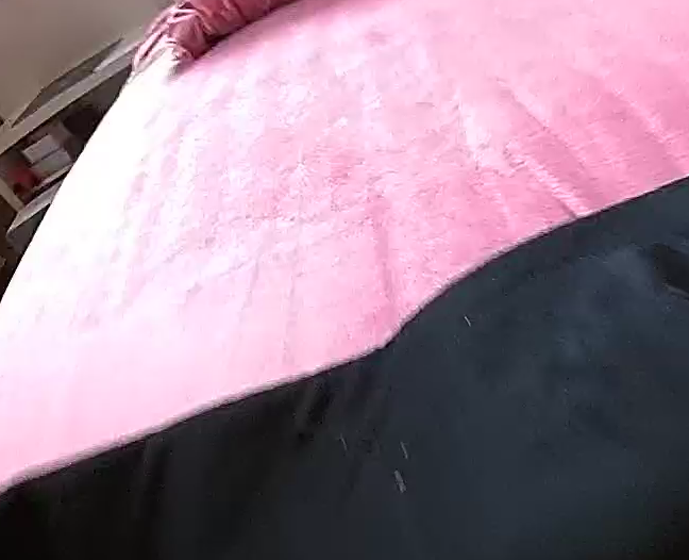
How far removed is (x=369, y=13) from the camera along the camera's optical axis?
646 mm

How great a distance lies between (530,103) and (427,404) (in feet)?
0.800

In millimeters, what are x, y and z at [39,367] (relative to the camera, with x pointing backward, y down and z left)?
(-420, 50, 212)

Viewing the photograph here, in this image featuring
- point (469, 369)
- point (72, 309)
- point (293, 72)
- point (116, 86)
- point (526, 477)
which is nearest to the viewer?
point (526, 477)

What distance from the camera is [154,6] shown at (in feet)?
5.007

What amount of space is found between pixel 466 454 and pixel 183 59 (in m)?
0.848

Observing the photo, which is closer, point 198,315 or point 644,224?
point 644,224

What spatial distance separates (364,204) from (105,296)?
0.197 m

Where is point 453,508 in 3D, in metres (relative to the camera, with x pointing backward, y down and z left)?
(-0.159, 0.058, -0.028)

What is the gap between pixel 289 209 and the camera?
0.395 meters

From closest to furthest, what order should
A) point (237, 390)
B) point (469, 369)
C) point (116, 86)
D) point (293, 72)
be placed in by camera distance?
point (469, 369) < point (237, 390) < point (293, 72) < point (116, 86)

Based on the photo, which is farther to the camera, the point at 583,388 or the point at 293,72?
the point at 293,72

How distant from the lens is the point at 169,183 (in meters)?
0.530

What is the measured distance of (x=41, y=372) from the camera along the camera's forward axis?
16.29 inches

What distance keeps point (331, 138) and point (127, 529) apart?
30.7cm

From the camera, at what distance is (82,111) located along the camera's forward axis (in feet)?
5.173

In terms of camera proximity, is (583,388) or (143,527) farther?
(143,527)

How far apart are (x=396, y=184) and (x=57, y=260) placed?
33.8 cm

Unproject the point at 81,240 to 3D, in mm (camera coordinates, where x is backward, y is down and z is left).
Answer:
(-551, -46, 231)

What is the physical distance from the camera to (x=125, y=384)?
0.344 meters

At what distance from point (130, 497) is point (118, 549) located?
0.061 ft

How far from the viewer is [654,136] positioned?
0.305 metres

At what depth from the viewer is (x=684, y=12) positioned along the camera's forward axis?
1.338 feet
